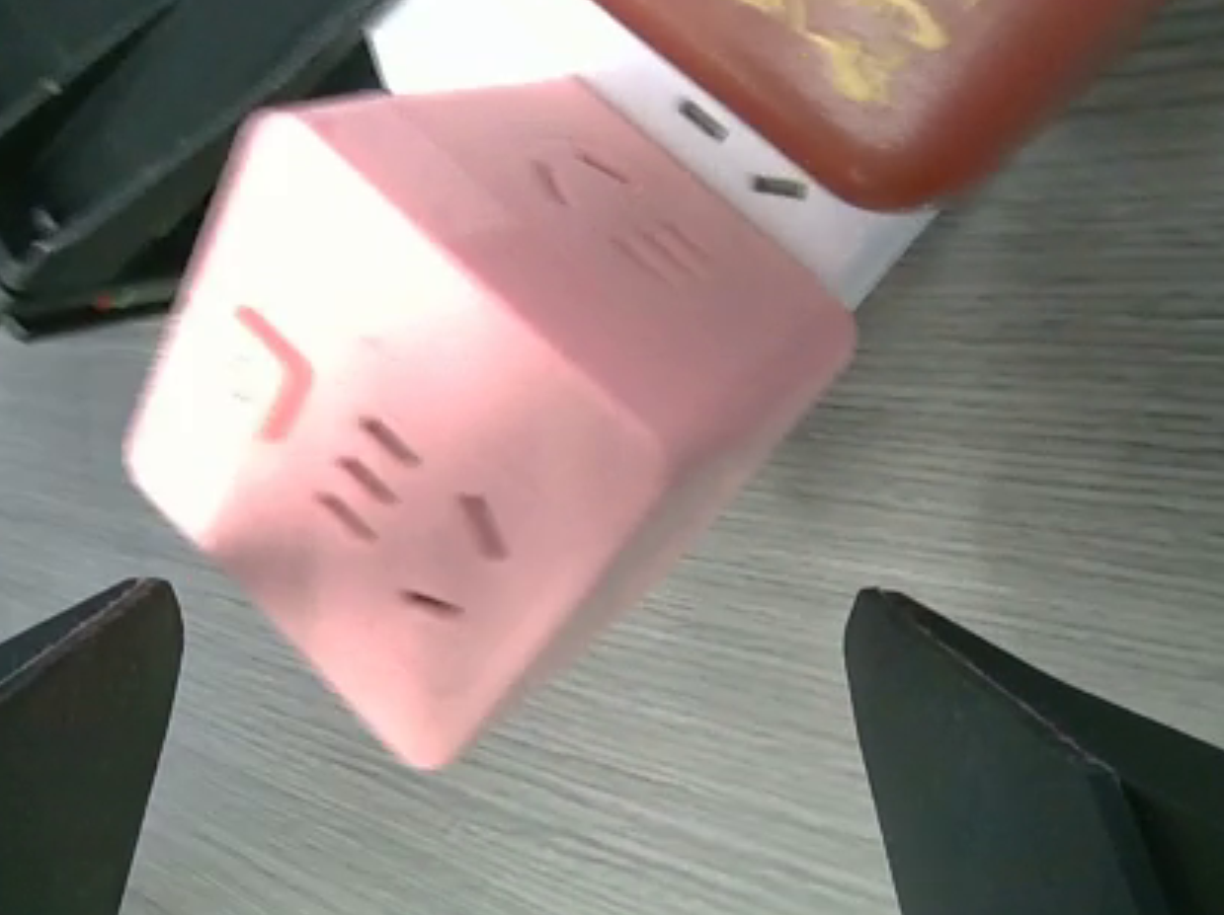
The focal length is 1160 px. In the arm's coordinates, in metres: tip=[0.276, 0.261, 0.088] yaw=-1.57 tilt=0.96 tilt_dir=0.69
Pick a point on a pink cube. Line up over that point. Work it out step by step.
Pink cube: at (466, 451)
Going straight down, the gripper lands at: (507, 618)
Offset right in the image ≈ 0.014 m (as if seen from straight overhead; perspective puts the point's pixel left of the landing spot)
Offset up in the image ≈ 0.025 m
Image right, in the arm's axes = (cos(yaw), sin(yaw)) = (cos(-1.57), sin(-1.57)) = (0.001, -1.000)
Image up, in the arm's axes = (-sin(yaw), cos(yaw)) = (1.000, 0.001)
Move = offset right · image right + offset up · image up = 0.014 · (0.001, -1.000) + 0.025 · (1.000, 0.001) = (0.025, -0.014) m
Goal = tip + move = (0.276, 0.261) + (0.025, -0.014) = (0.301, 0.247) m
Length of the move = √(0.025² + (-0.014)²) = 0.029 m
Already lined up (within 0.02 m)? 0.029 ≥ 0.02, so no
